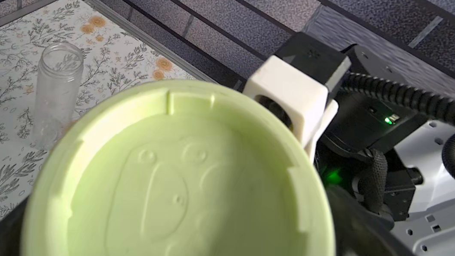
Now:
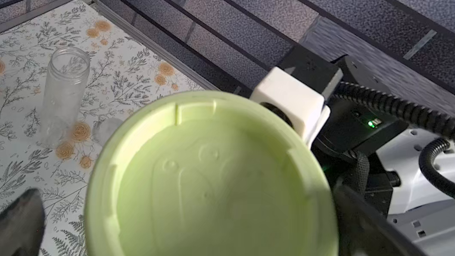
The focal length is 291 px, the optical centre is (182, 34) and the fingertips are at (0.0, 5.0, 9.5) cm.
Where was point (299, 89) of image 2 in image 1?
[298, 80]
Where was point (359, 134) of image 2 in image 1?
[374, 131]
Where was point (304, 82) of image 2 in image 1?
[305, 72]
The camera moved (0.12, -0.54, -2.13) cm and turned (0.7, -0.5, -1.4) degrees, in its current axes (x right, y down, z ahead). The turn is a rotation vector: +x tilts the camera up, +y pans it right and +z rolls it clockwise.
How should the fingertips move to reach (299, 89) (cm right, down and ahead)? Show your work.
In image 1: (298, 80)
Lens distortion: small
With the camera's turn undone = (298, 80) rotated by (-0.7, 0.5, 1.4) degrees = (300, 87)
Parallax in y = 87 - 89 = -2 px, too small to triangulate
Depth by eye: about 14.7 cm
Right of the camera: about 5.9 cm
Down from the camera: about 2.6 cm
From the fingertips = (right, down, depth) - fingertips = (5.9, 2.6, 14.7) - (0.0, 5.0, 9.5) = (5.9, -2.4, 5.2) cm
Is that point where the fingertips would close? no
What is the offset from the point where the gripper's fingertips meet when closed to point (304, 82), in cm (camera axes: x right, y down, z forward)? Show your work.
In image 1: (305, 72)
Lens distortion: small
With the camera's turn undone = (305, 72) rotated by (-0.7, 0.5, 1.4) degrees = (307, 79)
Parallax in x = 307 - 304 = 3 px, too small to triangulate
Depth by eye: about 15.1 cm
Right of the camera: about 6.3 cm
Down from the camera: about 2.3 cm
From the fingertips = (right, down, depth) - fingertips = (6.3, 2.3, 15.1) - (0.0, 5.0, 9.5) = (6.3, -2.7, 5.6) cm
Is that point where the fingertips would close? no
